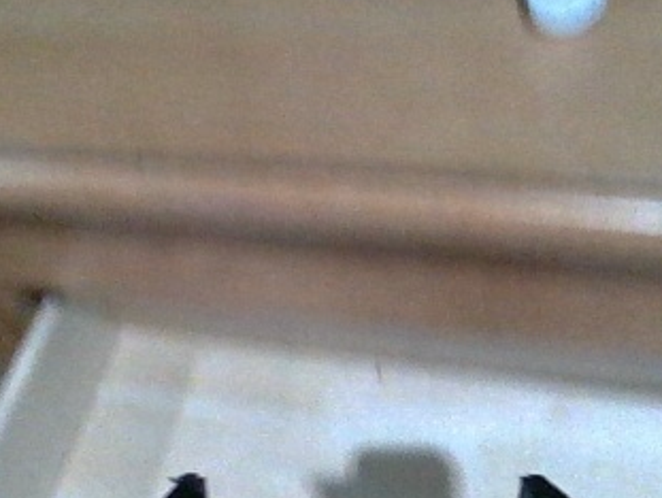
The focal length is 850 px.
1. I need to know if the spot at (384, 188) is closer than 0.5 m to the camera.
Yes
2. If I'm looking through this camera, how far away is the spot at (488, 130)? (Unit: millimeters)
About 286 mm
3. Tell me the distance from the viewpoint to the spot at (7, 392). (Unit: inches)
About 15.7 in
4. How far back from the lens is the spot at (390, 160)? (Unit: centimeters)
About 28.3 cm
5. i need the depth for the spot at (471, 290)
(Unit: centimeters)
About 31.8 cm
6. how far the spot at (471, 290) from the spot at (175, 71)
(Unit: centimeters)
About 14.1 cm
